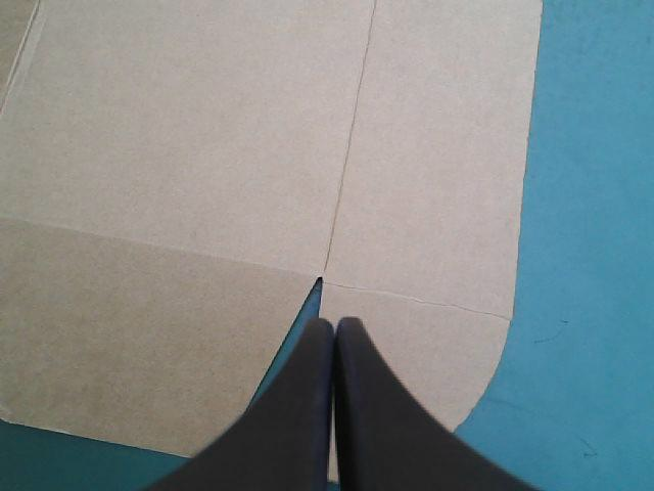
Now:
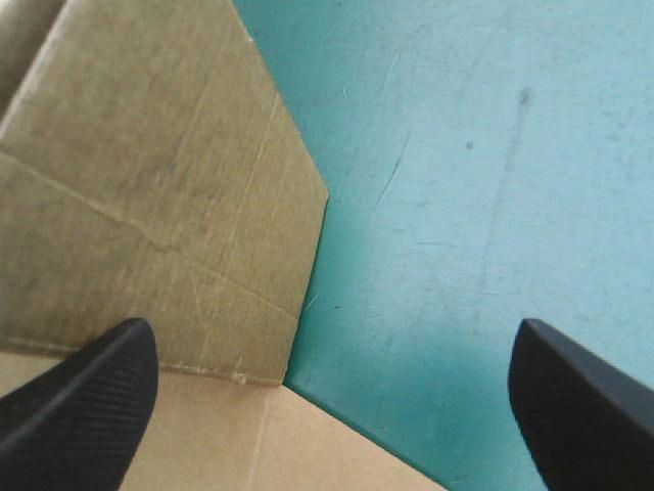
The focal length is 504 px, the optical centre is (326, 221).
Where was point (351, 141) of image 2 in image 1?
out of view
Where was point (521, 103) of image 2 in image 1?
out of view
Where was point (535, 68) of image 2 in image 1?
out of view
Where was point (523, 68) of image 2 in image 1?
out of view
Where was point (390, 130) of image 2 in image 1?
out of view
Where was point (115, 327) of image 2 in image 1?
on the gripper
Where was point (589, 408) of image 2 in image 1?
on the gripper
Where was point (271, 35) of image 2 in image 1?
out of view
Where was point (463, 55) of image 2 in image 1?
out of view
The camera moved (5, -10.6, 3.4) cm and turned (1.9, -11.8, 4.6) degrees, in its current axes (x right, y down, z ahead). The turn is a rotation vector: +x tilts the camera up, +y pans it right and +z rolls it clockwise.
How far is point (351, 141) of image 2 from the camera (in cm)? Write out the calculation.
Match in image 1: out of view, so can't triangulate
Depth by eye ≈ 27.2 cm
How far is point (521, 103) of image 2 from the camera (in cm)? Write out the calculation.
Match in image 1: out of view, so can't triangulate
Depth by eye ≈ 26.0 cm
